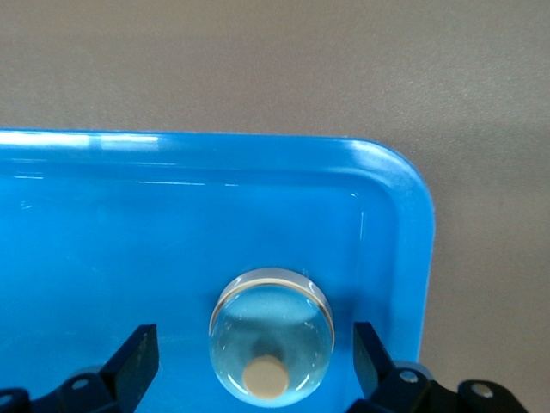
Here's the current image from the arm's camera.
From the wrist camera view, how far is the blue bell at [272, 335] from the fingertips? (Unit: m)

Estimated at 0.023 metres.

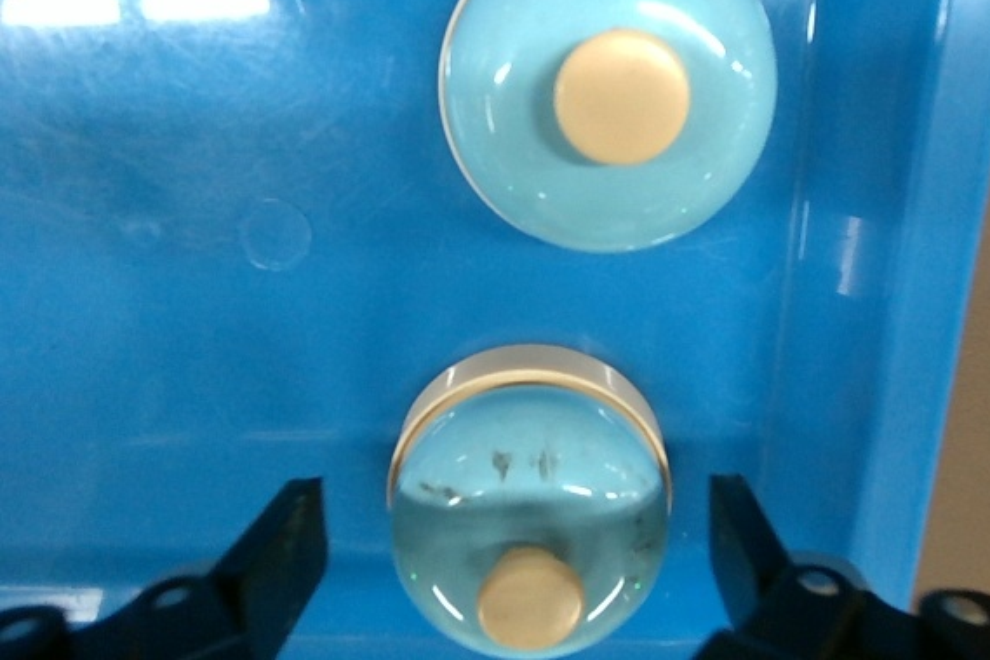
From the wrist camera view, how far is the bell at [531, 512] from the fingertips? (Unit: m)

Estimated at 0.043 metres.

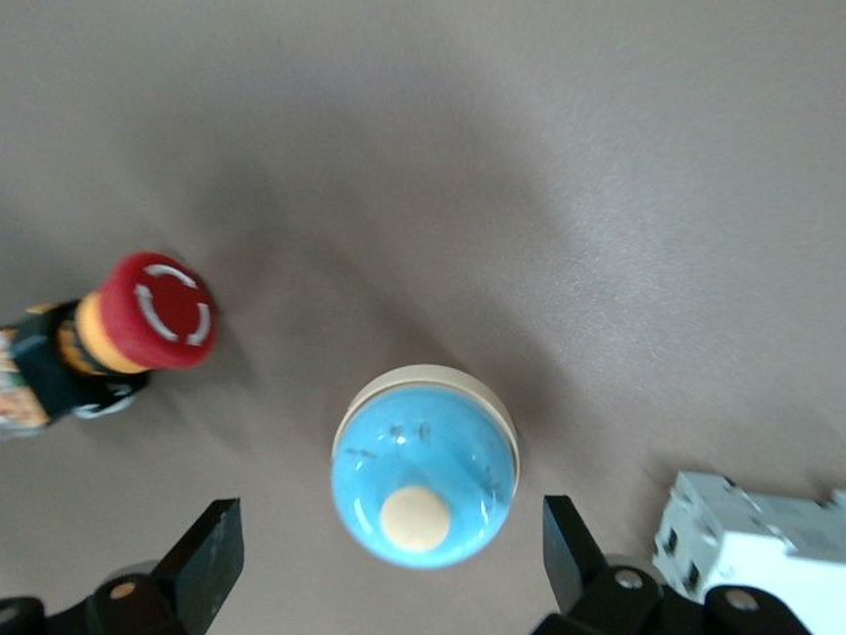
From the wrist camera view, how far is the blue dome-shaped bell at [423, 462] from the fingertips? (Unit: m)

Estimated at 0.030 metres.

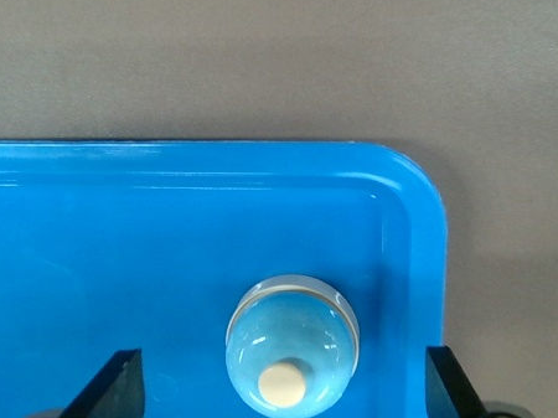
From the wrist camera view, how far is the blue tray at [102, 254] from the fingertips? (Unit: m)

Estimated at 0.126 metres.

